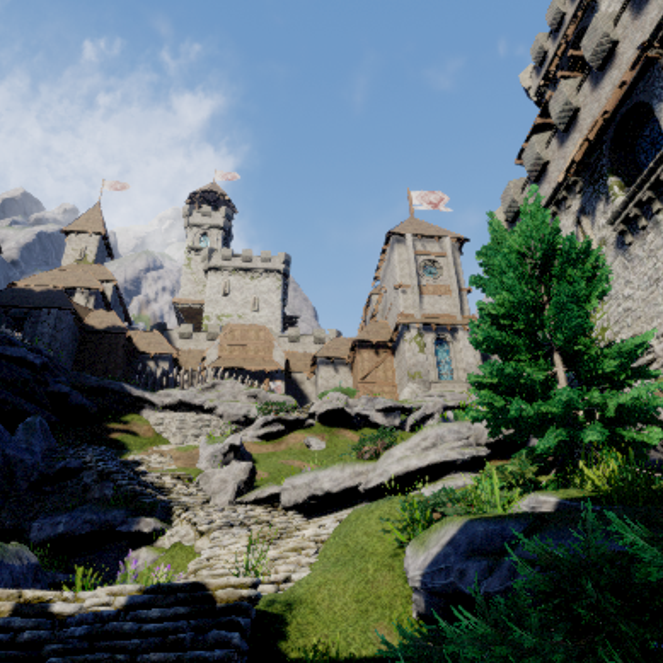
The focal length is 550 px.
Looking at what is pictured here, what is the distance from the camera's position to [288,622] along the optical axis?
311 inches

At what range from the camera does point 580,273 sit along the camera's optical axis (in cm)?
1110

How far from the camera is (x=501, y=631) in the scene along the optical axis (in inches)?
140

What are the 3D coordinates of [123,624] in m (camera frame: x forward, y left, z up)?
(6.65, 2.46, -3.53)

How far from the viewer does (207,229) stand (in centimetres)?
8137

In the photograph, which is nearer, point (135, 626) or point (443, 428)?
point (135, 626)

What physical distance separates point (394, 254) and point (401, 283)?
3.53 meters

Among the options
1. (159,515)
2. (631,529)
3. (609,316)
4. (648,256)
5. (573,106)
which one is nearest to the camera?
(631,529)

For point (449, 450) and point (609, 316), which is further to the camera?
point (609, 316)

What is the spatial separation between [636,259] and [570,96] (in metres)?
8.61

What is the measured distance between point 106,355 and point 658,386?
129ft

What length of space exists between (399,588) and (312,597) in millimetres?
1405

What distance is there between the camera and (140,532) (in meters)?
15.9

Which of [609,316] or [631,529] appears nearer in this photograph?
[631,529]

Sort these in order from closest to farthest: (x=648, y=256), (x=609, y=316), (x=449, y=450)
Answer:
(x=449, y=450) → (x=648, y=256) → (x=609, y=316)

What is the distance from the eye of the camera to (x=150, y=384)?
37.3 m

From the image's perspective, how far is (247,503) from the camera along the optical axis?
18881 mm

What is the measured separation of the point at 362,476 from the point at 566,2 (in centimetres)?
3480

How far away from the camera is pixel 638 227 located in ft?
64.9

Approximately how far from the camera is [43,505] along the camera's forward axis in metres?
19.9

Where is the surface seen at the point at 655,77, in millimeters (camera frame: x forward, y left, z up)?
(19227, -11819, 9200)

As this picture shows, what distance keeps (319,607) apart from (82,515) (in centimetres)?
1130

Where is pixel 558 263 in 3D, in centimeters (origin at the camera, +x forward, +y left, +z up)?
(1130, -485, 143)
